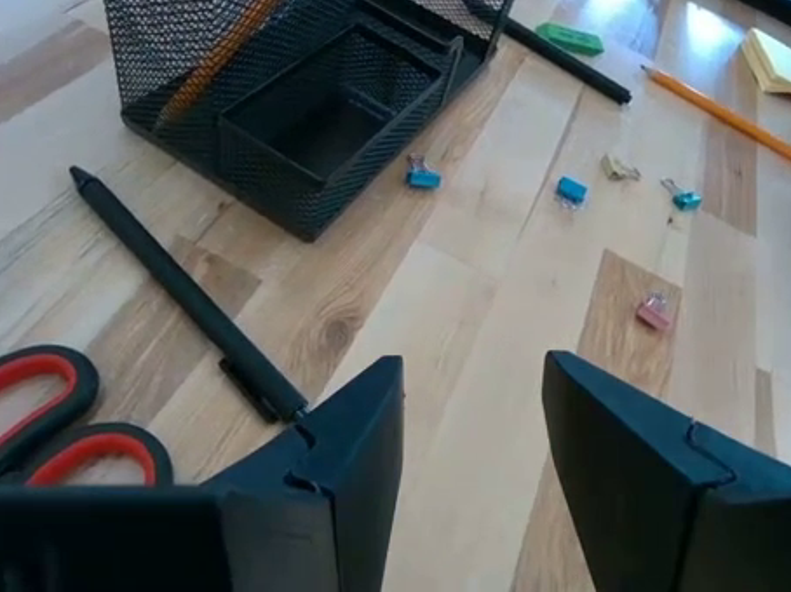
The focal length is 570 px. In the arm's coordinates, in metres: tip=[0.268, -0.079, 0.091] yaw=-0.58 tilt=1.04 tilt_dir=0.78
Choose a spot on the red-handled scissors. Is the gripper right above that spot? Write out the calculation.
Red-handled scissors: at (44, 450)
Going straight down, the gripper lands at: (355, 520)
Gap right in the image ≈ -0.096 m
Gap up in the image ≈ 0.011 m
Image right, in the arm's axes = (cos(yaw), sin(yaw)) = (cos(-0.58), sin(-0.58)) = (0.836, -0.548)
Image up, in the arm's axes = (-sin(yaw), cos(yaw)) = (0.548, 0.836)
Move = gap right × image right + gap up × image up = -0.096 × (0.836, -0.548) + 0.011 × (0.548, 0.836) = (-0.074, 0.062) m
New position = tip + move = (0.268, -0.079) + (-0.074, 0.062) = (0.194, -0.017) m
Length of the move = √((-0.074)² + 0.062²) = 0.097 m
Lined up (within 0.02 m)? 0.097 ≥ 0.02, so no
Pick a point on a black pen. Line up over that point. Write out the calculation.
Black pen: at (276, 399)
Going straight down, the gripper lands at: (355, 520)
Gap right in the image ≈ -0.032 m
Gap up in the image ≈ 0.036 m
Image right, in the arm's axes = (cos(yaw), sin(yaw)) = (cos(-0.58), sin(-0.58)) = (0.836, -0.548)
Image up, in the arm's axes = (-sin(yaw), cos(yaw)) = (0.548, 0.836)
Move = gap right × image right + gap up × image up = -0.032 × (0.836, -0.548) + 0.036 × (0.548, 0.836) = (-0.007, 0.048) m
New position = tip + move = (0.268, -0.079) + (-0.007, 0.048) = (0.261, -0.031) m
Length of the move = √((-0.007)² + 0.048²) = 0.049 m
Lined up before moving (within 0.02 m)? 0.049 ≥ 0.02, so no
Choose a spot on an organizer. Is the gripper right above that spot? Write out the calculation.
Organizer: at (291, 63)
Going straight down, the gripper lands at: (355, 520)
Gap right in the image ≈ -0.053 m
Gap up in the image ≈ 0.187 m
Image right, in the arm's axes = (cos(yaw), sin(yaw)) = (cos(-0.58), sin(-0.58)) = (0.836, -0.548)
Image up, in the arm's axes = (-sin(yaw), cos(yaw)) = (0.548, 0.836)
Move = gap right × image right + gap up × image up = -0.053 × (0.836, -0.548) + 0.187 × (0.548, 0.836) = (0.058, 0.185) m
New position = tip + move = (0.268, -0.079) + (0.058, 0.185) = (0.326, 0.106) m
Length of the move = √(0.058² + 0.185²) = 0.194 m
Lined up (within 0.02 m)? 0.194 ≥ 0.02, so no
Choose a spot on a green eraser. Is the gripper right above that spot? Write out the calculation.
Green eraser: at (582, 42)
Going straight down, the gripper lands at: (355, 520)
Gap right in the image ≈ 0.138 m
Gap up in the image ≈ 0.335 m
Image right, in the arm's axes = (cos(yaw), sin(yaw)) = (cos(-0.58), sin(-0.58)) = (0.836, -0.548)
Image up, in the arm's axes = (-sin(yaw), cos(yaw)) = (0.548, 0.836)
Move = gap right × image right + gap up × image up = 0.138 × (0.836, -0.548) + 0.335 × (0.548, 0.836) = (0.299, 0.204) m
New position = tip + move = (0.268, -0.079) + (0.299, 0.204) = (0.567, 0.125) m
Length of the move = √(0.299² + 0.204²) = 0.362 m
Lined up (within 0.02 m)? 0.362 ≥ 0.02, so no
